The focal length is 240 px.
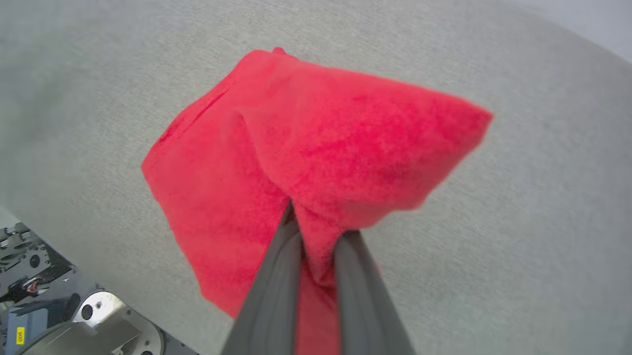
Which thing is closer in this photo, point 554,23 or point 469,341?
point 469,341

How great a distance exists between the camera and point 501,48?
0.830ft

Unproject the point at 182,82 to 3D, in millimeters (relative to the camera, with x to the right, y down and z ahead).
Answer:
(-136, -95, 246)

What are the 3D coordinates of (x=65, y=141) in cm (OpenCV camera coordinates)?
(-26.8, -3.5, 24.8)

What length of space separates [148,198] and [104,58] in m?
0.17

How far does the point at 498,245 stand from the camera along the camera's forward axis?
0.22m

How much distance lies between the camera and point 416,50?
0.25m

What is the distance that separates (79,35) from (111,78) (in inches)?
3.21

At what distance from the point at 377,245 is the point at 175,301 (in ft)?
0.66

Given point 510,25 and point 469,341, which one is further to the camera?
point 510,25

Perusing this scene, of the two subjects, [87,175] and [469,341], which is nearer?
[469,341]

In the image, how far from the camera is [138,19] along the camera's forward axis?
10.38 inches

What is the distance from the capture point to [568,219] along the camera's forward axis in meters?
0.22

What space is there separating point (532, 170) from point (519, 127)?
0.144ft

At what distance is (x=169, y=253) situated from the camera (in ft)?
0.75

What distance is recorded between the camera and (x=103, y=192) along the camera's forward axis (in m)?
0.24

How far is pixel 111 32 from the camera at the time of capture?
26.2 cm

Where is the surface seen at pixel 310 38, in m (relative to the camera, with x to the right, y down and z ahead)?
(-0.004, -0.143, 0.251)

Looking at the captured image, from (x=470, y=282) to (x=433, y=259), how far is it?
3.9 centimetres

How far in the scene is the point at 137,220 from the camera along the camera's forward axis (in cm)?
23.4

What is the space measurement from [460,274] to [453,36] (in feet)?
0.80
